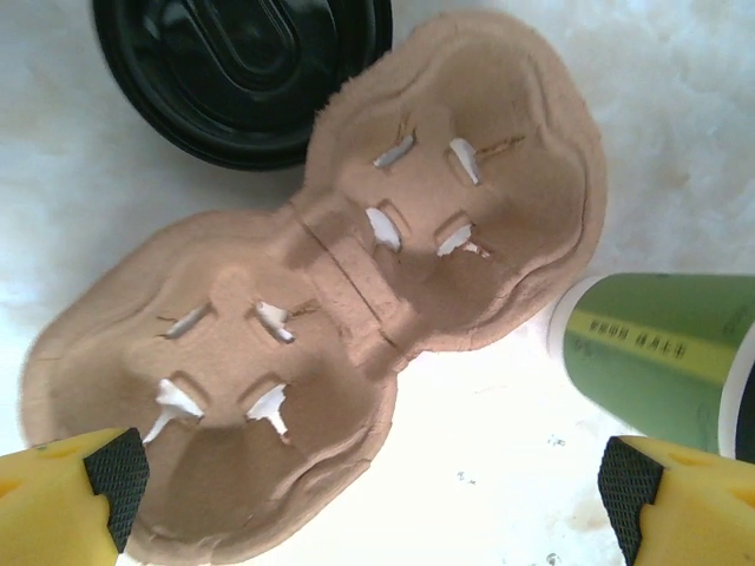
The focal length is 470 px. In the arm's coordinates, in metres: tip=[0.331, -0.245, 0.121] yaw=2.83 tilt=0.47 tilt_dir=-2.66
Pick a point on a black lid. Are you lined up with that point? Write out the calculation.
Black lid: at (231, 77)
Going straight down, the gripper lands at: (288, 337)
Gap right in the image ~ -0.021 m
Gap up in the image ~ 0.096 m
Image right, in the arm's axes = (cos(yaw), sin(yaw)) = (cos(2.83), sin(2.83)) = (-0.952, 0.307)
Image up, in the arm's axes = (-sin(yaw), cos(yaw)) = (-0.307, -0.952)
Move = gap right * image right + gap up * image up = -0.021 * (-0.952, 0.307) + 0.096 * (-0.307, -0.952) = (-0.009, -0.098) m
Target = tip + move = (0.331, -0.245) + (-0.009, -0.098) = (0.322, -0.343) m
Distance to move = sqrt((-0.009)**2 + (-0.098)**2) = 0.098 m
Lined up (within 0.02 m)? 0.098 >= 0.02, so no
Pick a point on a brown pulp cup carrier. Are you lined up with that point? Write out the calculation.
Brown pulp cup carrier: at (444, 217)
Going straight down, the gripper lands at: (288, 337)
Gap right in the image ~ 0.070 m
Gap up in the image ~ 0.050 m
Image right, in the arm's axes = (cos(yaw), sin(yaw)) = (cos(2.83), sin(2.83)) = (-0.952, 0.307)
Image up, in the arm's axes = (-sin(yaw), cos(yaw)) = (-0.307, -0.952)
Move = gap right * image right + gap up * image up = 0.070 * (-0.952, 0.307) + 0.050 * (-0.307, -0.952) = (-0.082, -0.026) m
Target = tip + move = (0.331, -0.245) + (-0.082, -0.026) = (0.249, -0.271) m
Distance to move = sqrt((-0.082)**2 + (-0.026)**2) = 0.086 m
Lined up (within 0.02 m)? 0.086 >= 0.02, so no
